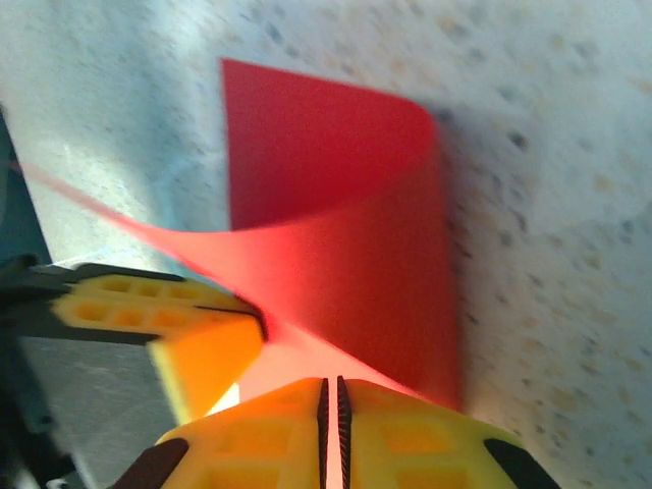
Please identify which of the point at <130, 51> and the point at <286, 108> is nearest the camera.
The point at <286, 108>.

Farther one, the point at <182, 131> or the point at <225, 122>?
The point at <182, 131>.

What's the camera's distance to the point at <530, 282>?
6.7 cm.

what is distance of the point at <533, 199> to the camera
6.3 cm.

